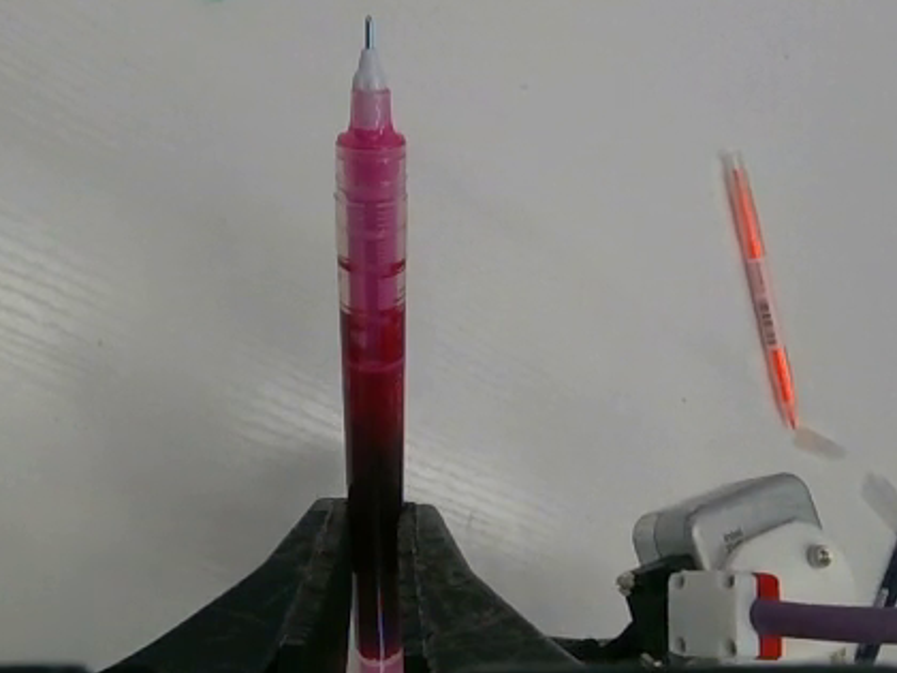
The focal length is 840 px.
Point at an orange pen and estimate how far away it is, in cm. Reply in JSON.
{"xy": [740, 193], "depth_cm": 42.3}
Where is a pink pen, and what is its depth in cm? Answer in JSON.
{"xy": [370, 148], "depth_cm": 10.6}
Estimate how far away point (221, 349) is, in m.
0.30
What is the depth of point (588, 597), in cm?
38.3
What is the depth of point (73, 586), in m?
0.28
